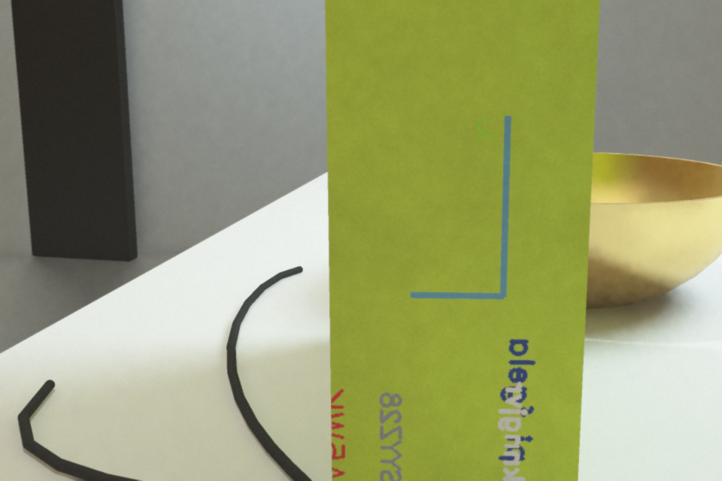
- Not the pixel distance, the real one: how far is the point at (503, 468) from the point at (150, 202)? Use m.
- about 3.351 m
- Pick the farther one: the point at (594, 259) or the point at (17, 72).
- the point at (17, 72)
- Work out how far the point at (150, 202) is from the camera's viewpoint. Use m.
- about 3.506 m
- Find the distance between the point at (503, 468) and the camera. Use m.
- about 0.256 m
